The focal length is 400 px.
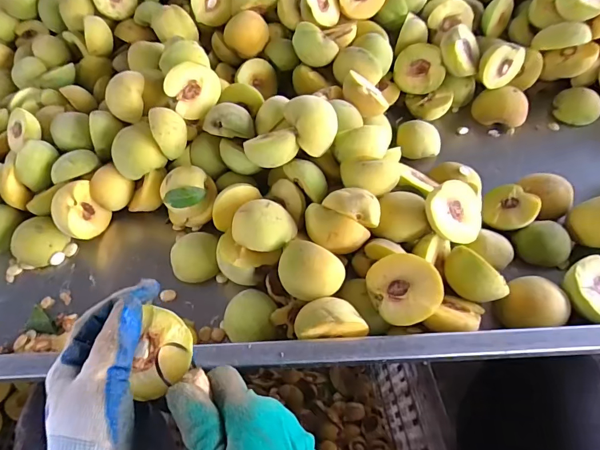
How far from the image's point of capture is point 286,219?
40.6 cm

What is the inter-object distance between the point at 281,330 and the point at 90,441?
0.203 m

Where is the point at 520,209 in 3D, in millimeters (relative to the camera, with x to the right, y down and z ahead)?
(246, -17, 474)

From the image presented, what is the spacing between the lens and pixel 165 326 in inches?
10.71

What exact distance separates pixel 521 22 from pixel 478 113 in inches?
5.79

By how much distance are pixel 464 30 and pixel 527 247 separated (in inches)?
11.93

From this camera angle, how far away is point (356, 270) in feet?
1.431

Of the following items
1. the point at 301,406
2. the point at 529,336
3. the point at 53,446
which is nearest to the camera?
the point at 53,446

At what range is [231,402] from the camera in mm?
245

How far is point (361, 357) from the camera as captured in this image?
35.7 cm

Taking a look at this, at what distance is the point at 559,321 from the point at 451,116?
1.063ft

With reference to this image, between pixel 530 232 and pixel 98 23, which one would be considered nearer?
pixel 530 232

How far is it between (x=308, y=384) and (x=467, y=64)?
55.1 cm

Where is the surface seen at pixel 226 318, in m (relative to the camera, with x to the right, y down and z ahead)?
(-0.075, 0.095, 0.399)

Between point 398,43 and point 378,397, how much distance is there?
563mm

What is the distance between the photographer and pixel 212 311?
1.391 ft

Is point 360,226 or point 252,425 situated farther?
point 360,226

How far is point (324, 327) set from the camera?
1.176 feet

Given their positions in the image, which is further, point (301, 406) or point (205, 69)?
point (301, 406)

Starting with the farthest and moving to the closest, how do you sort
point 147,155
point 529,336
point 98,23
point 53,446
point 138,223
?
1. point 98,23
2. point 138,223
3. point 147,155
4. point 529,336
5. point 53,446

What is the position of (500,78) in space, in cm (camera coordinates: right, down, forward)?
(26.9, -19.8, 56.9)

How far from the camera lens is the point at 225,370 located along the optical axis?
0.272 metres

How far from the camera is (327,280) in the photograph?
37.9cm
